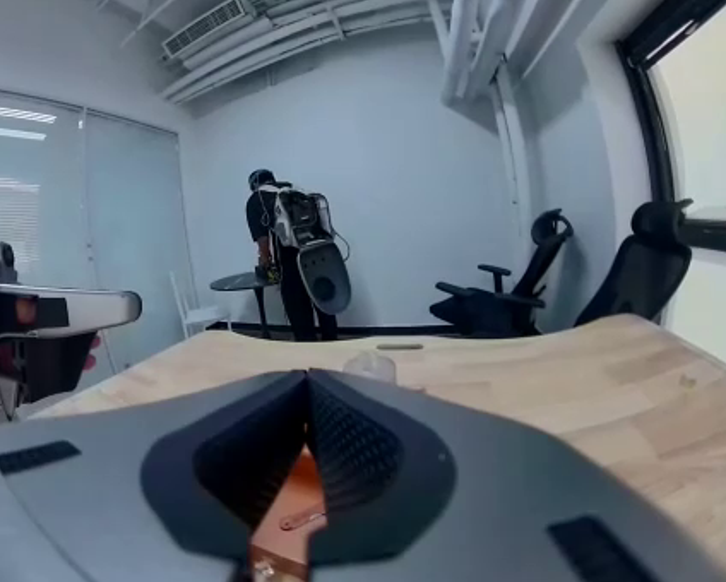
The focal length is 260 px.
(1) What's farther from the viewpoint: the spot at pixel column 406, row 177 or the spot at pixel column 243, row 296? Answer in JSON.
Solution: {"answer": "spot at pixel column 243, row 296"}
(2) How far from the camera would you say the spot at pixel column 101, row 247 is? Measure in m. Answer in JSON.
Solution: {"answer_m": 1.40}
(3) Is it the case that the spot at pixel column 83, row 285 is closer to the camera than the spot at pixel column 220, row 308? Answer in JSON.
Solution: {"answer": true}
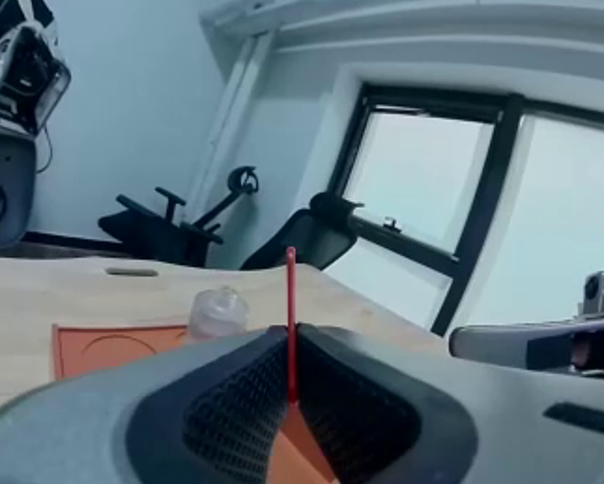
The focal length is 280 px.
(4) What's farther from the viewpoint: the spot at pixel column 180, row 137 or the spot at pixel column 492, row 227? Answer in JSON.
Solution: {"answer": "spot at pixel column 180, row 137"}
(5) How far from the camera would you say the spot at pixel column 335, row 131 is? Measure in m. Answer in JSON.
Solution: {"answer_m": 1.61}
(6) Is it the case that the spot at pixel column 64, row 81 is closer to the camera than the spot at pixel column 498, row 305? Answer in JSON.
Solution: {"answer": true}
